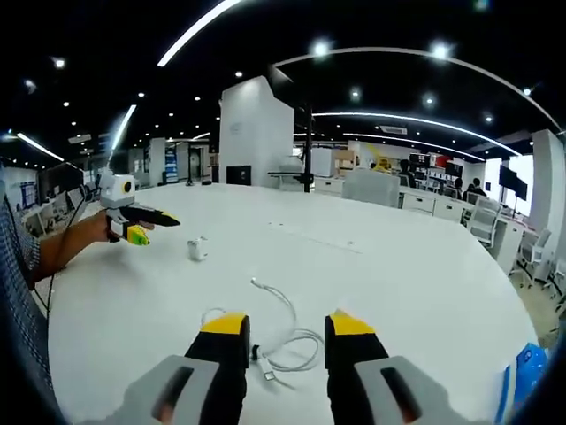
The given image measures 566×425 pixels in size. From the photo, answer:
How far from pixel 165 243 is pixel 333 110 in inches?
207.55

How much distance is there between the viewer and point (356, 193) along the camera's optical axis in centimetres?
140.3

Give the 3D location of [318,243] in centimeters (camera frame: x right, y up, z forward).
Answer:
(7.6, -4.4, 42.5)

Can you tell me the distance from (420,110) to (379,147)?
196.3 cm

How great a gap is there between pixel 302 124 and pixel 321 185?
8.905 feet

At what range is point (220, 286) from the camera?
258mm

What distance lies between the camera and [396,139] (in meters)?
4.556

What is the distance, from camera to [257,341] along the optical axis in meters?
0.171

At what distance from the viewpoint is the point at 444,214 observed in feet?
5.263

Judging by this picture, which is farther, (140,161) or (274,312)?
(140,161)

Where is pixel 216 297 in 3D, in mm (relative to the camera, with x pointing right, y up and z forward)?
(-97, -101, 233)

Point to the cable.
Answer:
[286, 341]

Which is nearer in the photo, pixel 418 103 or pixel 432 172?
pixel 418 103

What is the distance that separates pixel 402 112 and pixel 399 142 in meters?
1.303

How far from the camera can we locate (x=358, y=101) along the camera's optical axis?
355.1cm

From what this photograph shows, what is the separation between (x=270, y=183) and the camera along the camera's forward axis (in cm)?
302.8

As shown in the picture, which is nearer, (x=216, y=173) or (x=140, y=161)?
(x=216, y=173)

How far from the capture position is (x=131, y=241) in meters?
0.239

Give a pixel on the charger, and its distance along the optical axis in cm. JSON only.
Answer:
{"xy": [196, 249], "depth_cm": 31.7}
